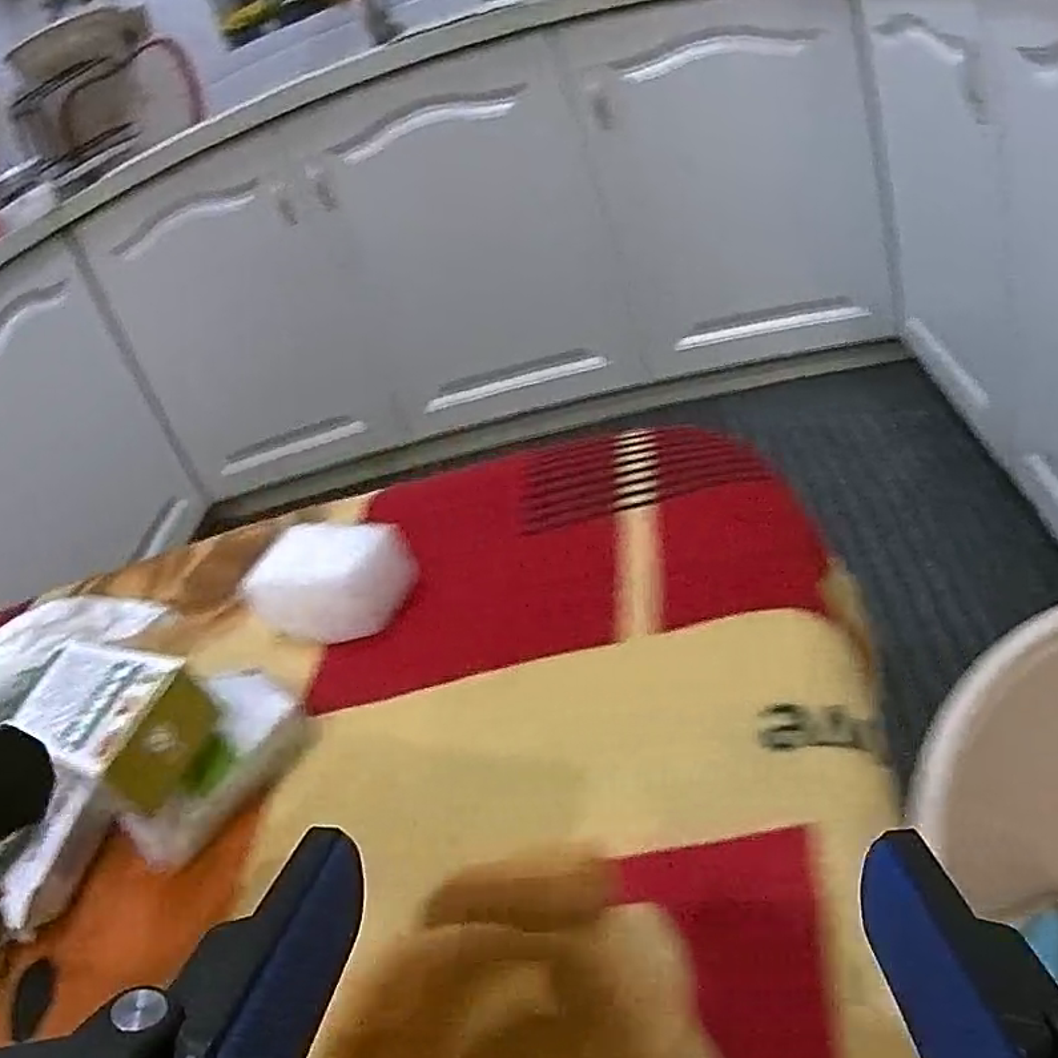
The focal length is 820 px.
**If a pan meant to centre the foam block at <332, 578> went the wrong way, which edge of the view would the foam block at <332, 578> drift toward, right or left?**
left

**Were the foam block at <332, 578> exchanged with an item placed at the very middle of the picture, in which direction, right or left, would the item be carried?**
left

